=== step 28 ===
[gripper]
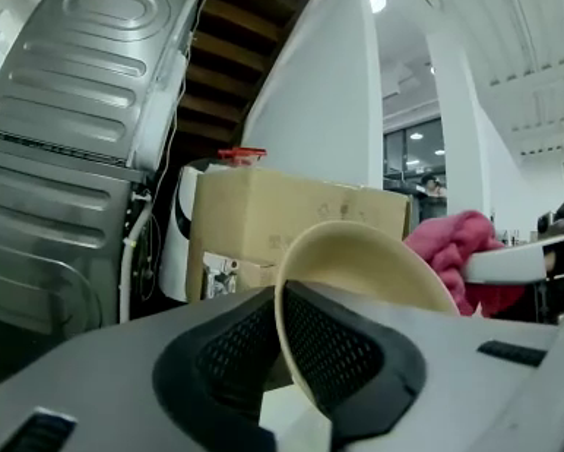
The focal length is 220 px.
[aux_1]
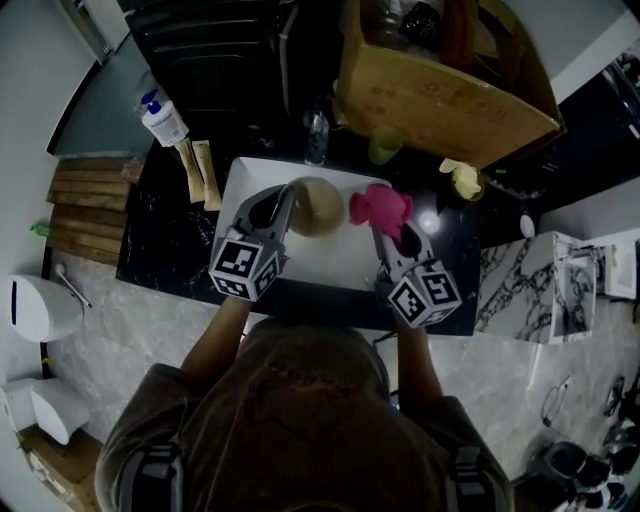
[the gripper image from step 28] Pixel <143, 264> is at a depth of 0.8m.
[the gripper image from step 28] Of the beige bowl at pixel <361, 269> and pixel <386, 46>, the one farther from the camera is pixel <386, 46>.
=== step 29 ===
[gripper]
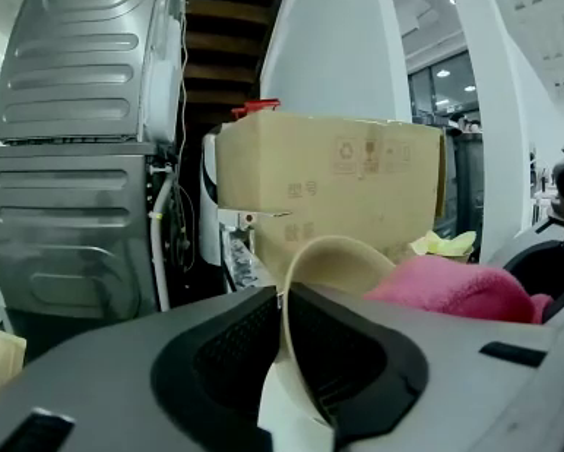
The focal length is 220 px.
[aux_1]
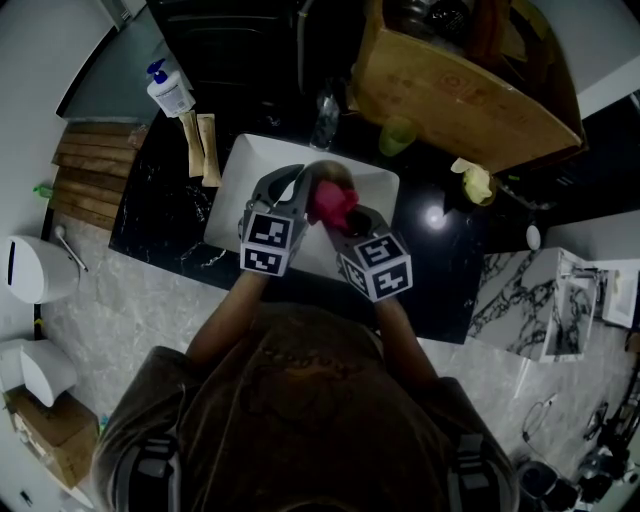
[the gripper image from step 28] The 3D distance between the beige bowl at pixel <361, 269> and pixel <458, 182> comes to 1.5m.
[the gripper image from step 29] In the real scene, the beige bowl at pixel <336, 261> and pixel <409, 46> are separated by 5.2m, point to point.
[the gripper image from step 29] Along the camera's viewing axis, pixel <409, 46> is 3.0m out.
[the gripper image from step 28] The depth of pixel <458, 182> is 1.2m.
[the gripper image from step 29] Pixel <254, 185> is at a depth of 0.4m.
